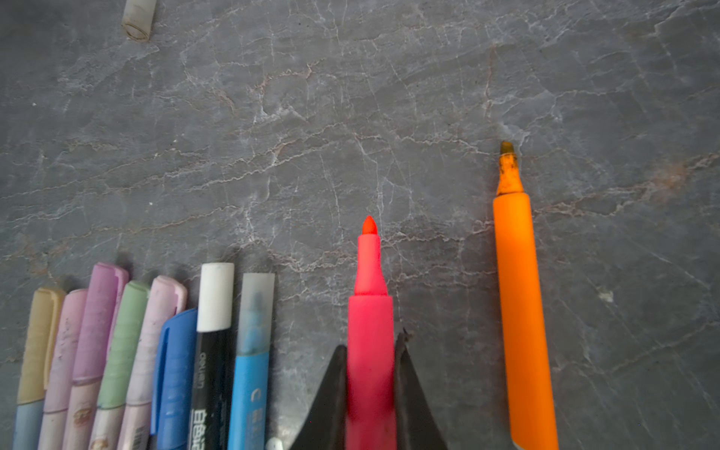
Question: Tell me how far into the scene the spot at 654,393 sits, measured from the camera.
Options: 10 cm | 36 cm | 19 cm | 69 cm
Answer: 10 cm

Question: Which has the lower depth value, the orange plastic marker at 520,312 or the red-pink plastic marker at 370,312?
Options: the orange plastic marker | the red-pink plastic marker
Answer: the red-pink plastic marker

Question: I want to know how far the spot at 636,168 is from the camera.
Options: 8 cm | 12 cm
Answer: 12 cm

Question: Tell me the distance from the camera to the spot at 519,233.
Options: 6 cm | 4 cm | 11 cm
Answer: 11 cm

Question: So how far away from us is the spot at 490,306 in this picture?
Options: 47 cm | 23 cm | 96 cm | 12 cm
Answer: 12 cm

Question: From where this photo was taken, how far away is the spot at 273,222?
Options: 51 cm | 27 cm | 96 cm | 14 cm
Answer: 14 cm

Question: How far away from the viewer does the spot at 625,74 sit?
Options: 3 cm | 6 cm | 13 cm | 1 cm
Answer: 13 cm

